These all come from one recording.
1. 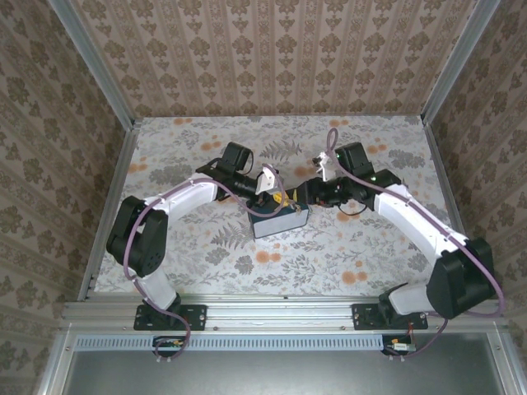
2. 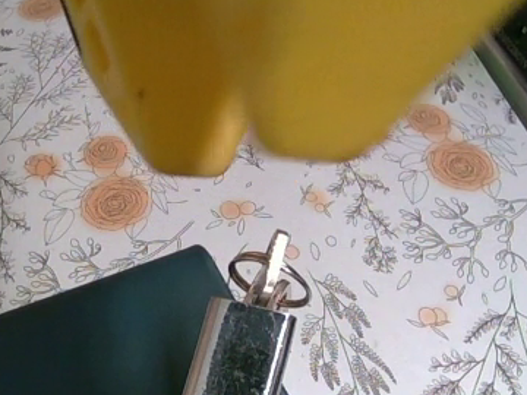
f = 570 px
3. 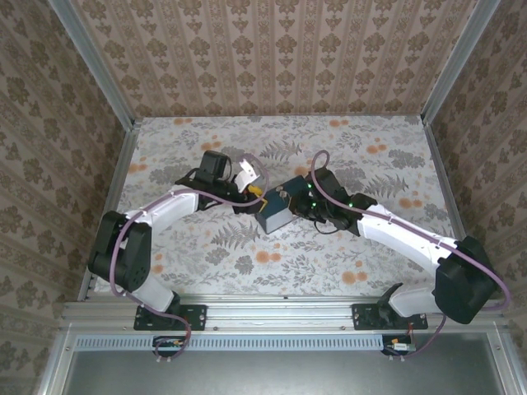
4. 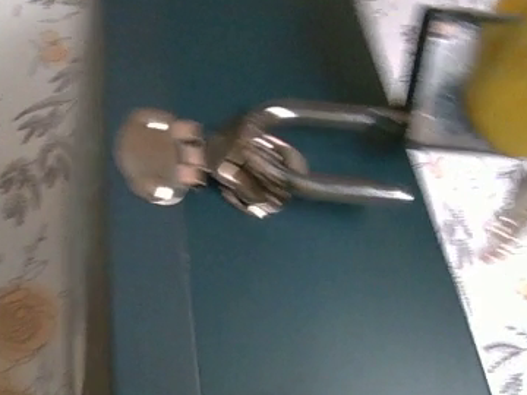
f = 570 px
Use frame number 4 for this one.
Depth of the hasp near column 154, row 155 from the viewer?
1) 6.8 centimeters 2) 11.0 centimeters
2
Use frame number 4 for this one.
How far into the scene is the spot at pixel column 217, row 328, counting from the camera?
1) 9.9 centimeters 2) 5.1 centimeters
1
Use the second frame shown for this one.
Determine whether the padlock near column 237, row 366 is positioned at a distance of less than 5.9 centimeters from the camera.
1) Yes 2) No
2
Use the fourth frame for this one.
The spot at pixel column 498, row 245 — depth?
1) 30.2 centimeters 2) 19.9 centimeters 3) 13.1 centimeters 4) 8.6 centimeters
1
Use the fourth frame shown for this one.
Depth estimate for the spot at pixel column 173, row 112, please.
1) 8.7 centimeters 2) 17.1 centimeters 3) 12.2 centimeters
3
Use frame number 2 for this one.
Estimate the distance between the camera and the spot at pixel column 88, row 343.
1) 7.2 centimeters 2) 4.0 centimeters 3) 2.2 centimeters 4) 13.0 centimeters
4
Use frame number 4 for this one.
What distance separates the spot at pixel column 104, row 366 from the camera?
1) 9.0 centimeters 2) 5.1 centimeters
1
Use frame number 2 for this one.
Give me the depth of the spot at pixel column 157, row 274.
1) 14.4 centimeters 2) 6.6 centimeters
1
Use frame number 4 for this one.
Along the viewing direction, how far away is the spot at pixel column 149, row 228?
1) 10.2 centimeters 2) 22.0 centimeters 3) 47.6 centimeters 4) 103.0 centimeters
1
